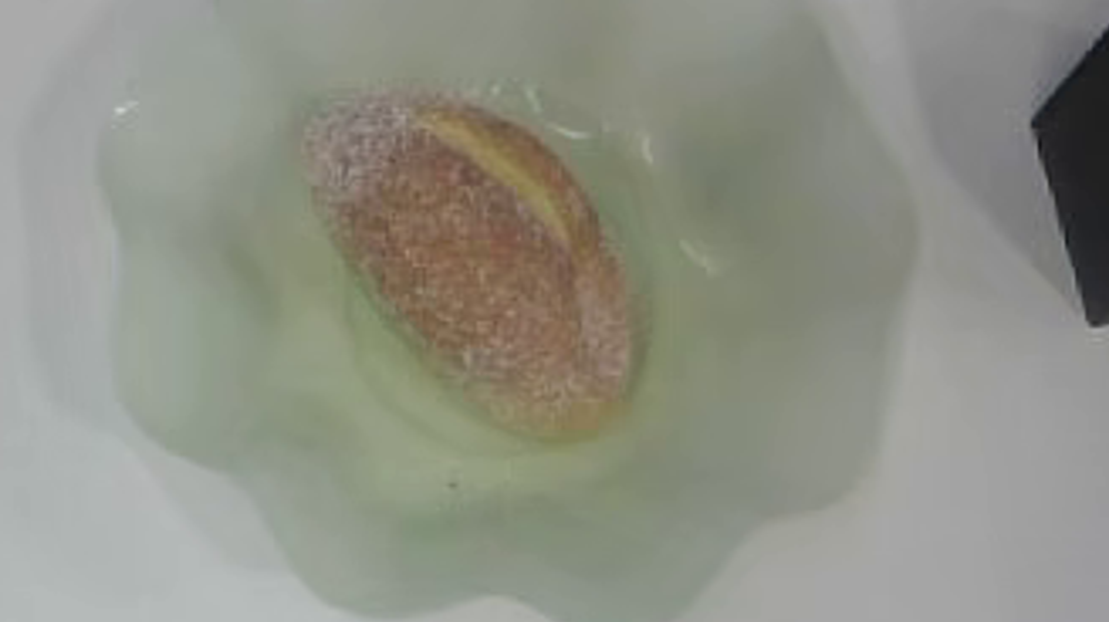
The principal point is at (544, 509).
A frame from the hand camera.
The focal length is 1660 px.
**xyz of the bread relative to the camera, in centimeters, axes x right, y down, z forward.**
-2.3, -7.5, 42.8

